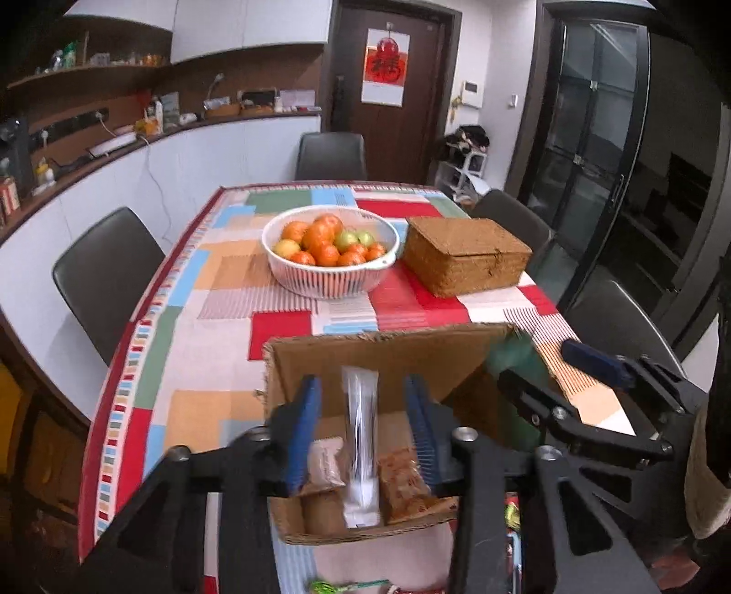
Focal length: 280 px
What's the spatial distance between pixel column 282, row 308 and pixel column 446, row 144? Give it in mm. ~2068 millimeters
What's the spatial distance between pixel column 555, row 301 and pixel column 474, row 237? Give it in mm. ~1323 millimeters
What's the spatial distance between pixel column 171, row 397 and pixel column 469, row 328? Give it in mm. ~367 millimeters
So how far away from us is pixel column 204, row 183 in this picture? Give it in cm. ~151.4 centimeters
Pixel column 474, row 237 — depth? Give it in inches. ~20.2 inches
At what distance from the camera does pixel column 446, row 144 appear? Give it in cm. ~184.6 centimeters
